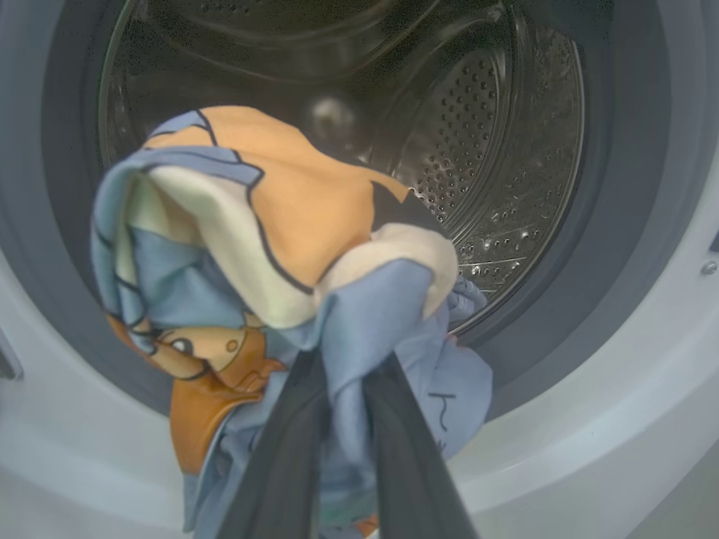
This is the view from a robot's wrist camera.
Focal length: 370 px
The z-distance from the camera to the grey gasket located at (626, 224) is 193 millimeters.
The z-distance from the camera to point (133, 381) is 193 millimeters.
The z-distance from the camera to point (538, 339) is 240 millimeters.
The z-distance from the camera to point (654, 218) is 183 millimeters.
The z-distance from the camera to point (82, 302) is 163 millimeters.
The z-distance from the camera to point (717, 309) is 223 millimeters.
